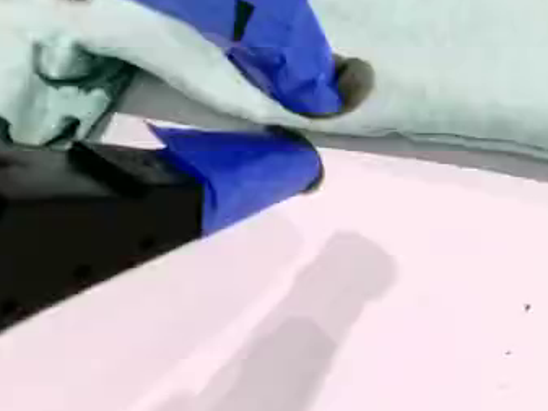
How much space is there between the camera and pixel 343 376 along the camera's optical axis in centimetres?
13.2

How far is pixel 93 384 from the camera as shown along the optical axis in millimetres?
163

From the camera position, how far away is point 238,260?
167 mm

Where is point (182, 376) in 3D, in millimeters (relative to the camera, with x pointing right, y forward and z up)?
(-18, 152, -39)

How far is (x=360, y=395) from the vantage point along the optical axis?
12.8cm

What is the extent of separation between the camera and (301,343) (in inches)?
5.60

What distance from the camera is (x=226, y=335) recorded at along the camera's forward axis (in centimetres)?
15.3

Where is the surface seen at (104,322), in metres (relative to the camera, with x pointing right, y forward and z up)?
(-0.039, 0.176, -0.030)

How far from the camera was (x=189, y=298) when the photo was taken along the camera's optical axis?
16.7cm

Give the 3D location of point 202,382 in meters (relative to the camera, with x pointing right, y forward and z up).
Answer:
(-0.014, 0.148, -0.039)

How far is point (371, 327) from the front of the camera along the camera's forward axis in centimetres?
13.7

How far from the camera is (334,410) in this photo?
0.423ft
